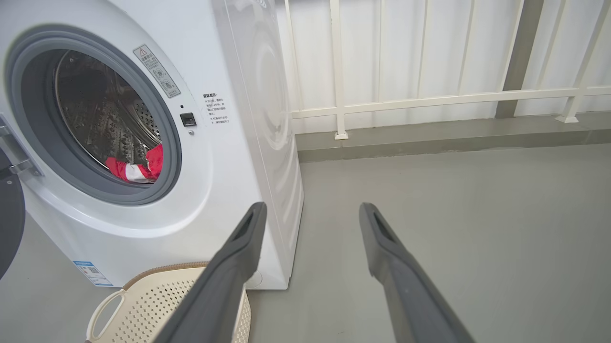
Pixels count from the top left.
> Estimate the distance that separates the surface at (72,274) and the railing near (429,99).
Straight line: 1.729 m.
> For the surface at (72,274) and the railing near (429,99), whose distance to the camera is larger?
The railing near (429,99), I'd say.
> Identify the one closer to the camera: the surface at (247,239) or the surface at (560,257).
The surface at (247,239), I think.
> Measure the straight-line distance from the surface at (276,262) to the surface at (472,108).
1.469 m or so.
